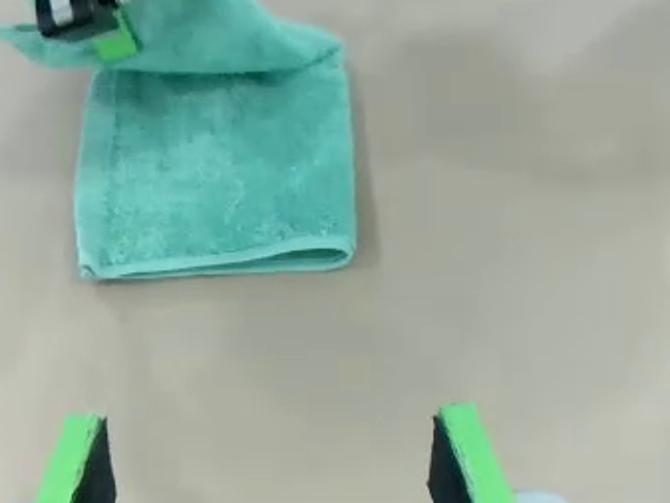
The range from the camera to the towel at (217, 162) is 17 inches.
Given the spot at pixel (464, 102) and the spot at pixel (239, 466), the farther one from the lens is the spot at pixel (464, 102).
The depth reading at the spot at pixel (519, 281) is 16 inches.
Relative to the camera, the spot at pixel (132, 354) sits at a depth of 15 inches.
